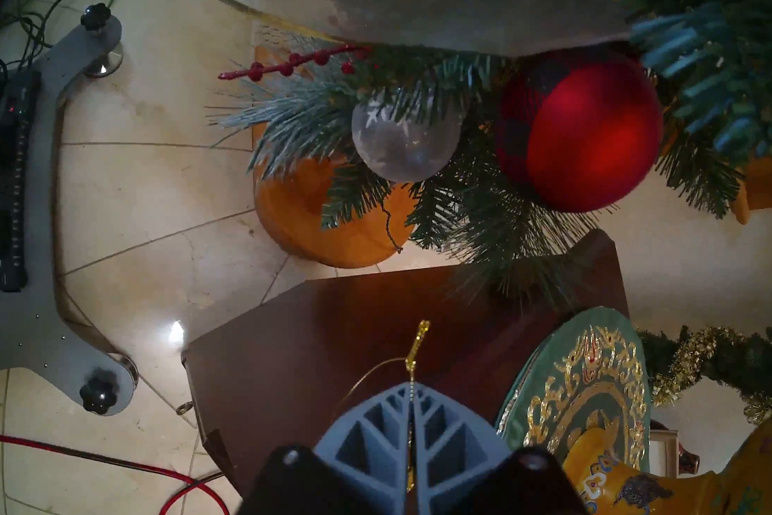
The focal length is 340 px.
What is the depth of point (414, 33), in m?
0.121
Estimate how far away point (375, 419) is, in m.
0.092
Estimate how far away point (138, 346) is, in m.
0.605
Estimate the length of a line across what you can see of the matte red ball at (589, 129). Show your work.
Actual span ~ 7.6 cm
Opposite edges: (494, 140), (663, 122)
Span in pixels = sqrt((663 - 494)**2 + (140 - 122)**2) = 170 px
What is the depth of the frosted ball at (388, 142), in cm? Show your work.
Actual span ~ 7.4 cm
Opposite edges: (352, 140), (456, 146)
Span in pixels = sqrt((456 - 352)**2 + (146 - 140)**2) = 104 px
Distance from the camera = focal length * actual span / span in pixels = 340 * 7.4 / 104 = 24.2 cm
